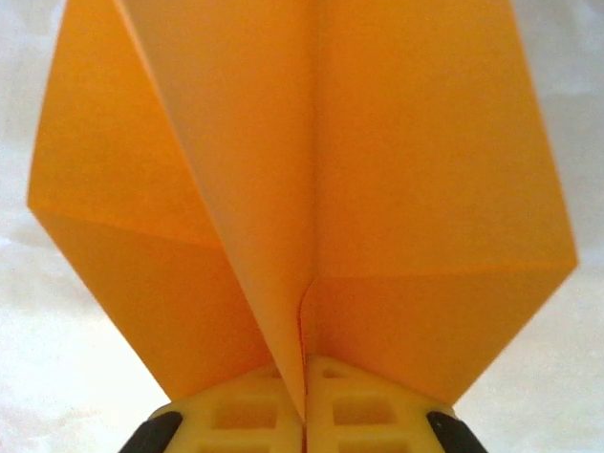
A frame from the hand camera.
Depth-wise, which is further back, the spot at pixel (459, 94) or the spot at pixel (533, 377)?
Answer:
The spot at pixel (533, 377)
Of the two, the spot at pixel (107, 364) and the spot at pixel (439, 130), which is closest to the camera?
Answer:
The spot at pixel (439, 130)
What's the distance from my viewpoint to the spot at pixel (535, 78)?
Answer:
7.9 cm
